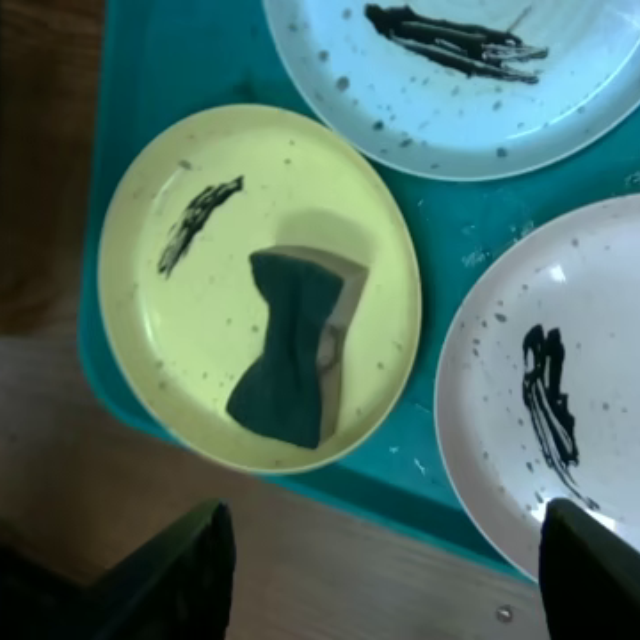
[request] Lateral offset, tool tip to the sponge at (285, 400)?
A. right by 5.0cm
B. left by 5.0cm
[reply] B
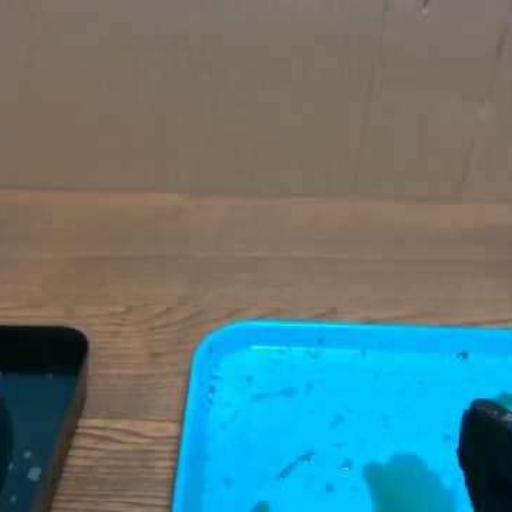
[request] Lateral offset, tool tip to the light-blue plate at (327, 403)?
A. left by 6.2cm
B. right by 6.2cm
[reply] B
